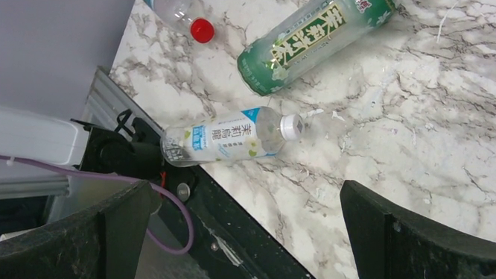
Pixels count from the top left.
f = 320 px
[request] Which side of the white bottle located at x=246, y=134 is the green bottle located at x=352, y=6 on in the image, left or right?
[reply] right
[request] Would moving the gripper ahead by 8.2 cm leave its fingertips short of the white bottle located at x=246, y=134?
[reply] Yes.
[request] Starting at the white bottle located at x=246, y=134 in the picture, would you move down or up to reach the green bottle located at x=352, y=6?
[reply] up
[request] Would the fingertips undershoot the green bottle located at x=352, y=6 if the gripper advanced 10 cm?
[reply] Yes.
